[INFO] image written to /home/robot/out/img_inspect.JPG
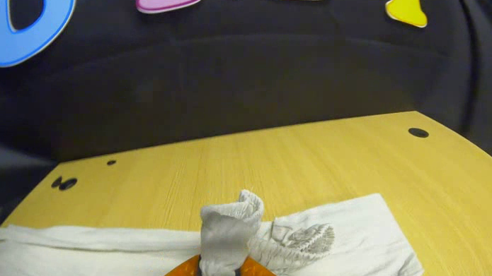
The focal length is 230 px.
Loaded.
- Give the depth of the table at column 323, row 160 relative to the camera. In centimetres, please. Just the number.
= 36.7
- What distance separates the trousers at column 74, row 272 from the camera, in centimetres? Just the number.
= 15.7
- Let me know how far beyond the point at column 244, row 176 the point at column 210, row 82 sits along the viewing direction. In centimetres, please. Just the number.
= 13.4
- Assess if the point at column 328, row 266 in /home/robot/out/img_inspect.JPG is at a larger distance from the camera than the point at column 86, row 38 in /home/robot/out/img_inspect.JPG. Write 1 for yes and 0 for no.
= 0
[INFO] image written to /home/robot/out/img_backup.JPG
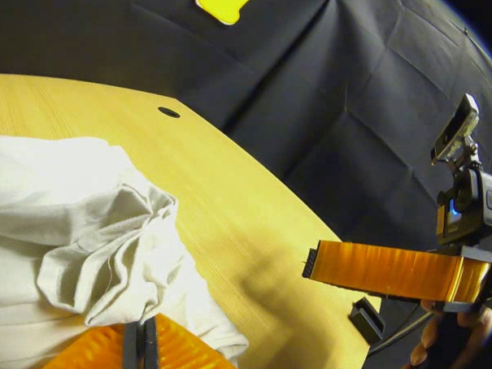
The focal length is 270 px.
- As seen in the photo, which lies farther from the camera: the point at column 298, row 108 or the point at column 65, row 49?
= point at column 298, row 108
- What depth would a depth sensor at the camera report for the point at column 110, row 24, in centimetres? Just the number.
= 34.5
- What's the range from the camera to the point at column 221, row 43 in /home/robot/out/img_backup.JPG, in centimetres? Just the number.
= 53.8
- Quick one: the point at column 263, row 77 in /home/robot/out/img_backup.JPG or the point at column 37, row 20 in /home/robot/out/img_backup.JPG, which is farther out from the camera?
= point at column 263, row 77 in /home/robot/out/img_backup.JPG
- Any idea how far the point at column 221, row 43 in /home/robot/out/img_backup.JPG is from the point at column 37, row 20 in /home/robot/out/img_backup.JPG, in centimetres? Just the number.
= 40.1
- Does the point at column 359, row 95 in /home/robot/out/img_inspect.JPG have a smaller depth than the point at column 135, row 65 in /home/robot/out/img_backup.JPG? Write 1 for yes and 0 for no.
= 0
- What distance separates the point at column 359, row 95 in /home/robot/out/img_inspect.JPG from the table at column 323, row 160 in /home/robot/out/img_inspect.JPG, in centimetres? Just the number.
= 34.3
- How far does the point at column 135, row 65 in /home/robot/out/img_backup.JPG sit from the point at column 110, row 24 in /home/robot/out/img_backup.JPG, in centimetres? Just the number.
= 12.2
